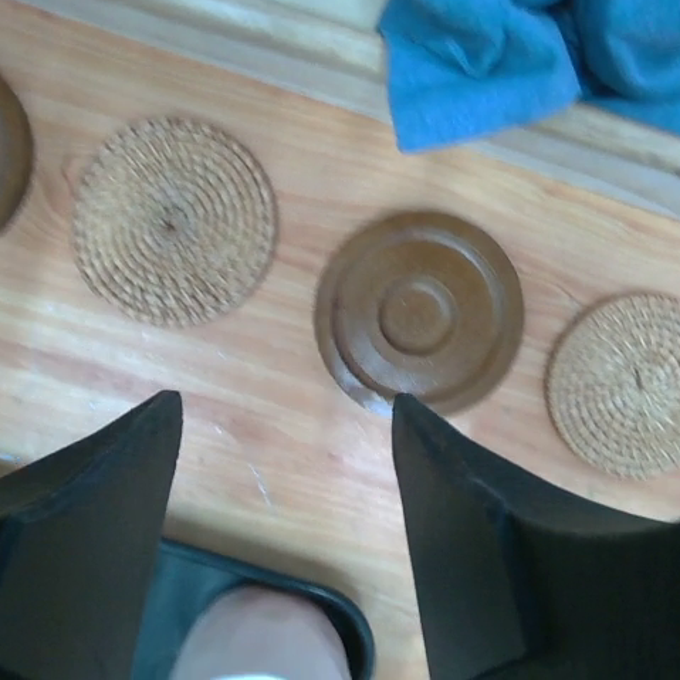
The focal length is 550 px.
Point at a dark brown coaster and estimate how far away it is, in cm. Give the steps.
Location: (420, 303)
Opposite edges: (315, 315), (522, 310)
Size in pixels = √((522 - 315)² + (315 - 310)²) = 207 px
Actual size ≈ 10.7 cm
Depth = focal length × actual size / size in pixels = 550 × 10.7 / 207 = 28.4 cm
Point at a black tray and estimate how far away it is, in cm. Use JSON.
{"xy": [193, 577], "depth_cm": 29.5}
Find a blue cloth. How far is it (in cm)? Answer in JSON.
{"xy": [477, 66], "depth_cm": 22.4}
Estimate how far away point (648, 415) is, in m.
0.293
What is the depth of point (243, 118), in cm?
29.0
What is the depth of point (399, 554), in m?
0.298
